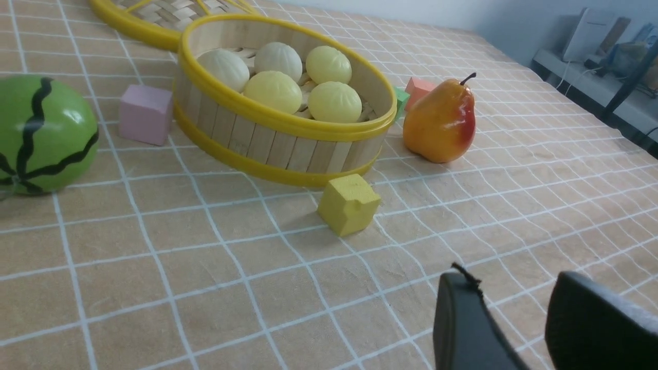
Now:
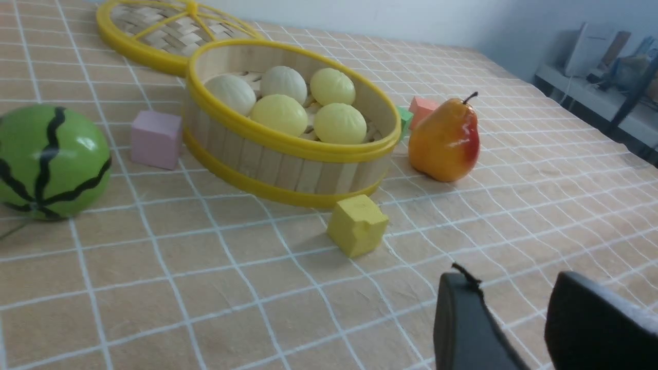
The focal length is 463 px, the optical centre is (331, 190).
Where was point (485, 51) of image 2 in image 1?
[484, 34]
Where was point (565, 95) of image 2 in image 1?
[562, 80]
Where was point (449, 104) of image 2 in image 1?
[446, 84]
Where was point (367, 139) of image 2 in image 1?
[362, 118]
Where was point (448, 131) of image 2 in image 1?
[444, 112]
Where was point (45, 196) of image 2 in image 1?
[27, 169]
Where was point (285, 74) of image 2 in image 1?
[280, 50]
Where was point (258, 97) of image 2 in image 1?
[252, 74]
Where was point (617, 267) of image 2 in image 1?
[606, 248]
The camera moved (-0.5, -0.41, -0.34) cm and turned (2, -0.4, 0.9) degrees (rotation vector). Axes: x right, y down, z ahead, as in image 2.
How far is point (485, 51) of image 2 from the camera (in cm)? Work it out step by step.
Same point in image 1: (484, 34)
Lens distortion: small
Corrected for the turn = (484, 34) rotated by (-2, 0.4, -0.9) degrees = (484, 49)
Parallax in y = 49 - 51 = -2 px, too small to triangulate
Depth by eye ≈ 123.0 cm
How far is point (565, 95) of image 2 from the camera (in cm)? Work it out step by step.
Same point in image 1: (562, 80)
Lens distortion: small
Corrected for the turn = (562, 80) rotated by (-2, 0.4, -0.9) degrees = (563, 93)
Parallax in x = 563 - 565 = -2 px, too small to triangulate
Depth by eye ≈ 136.6 cm
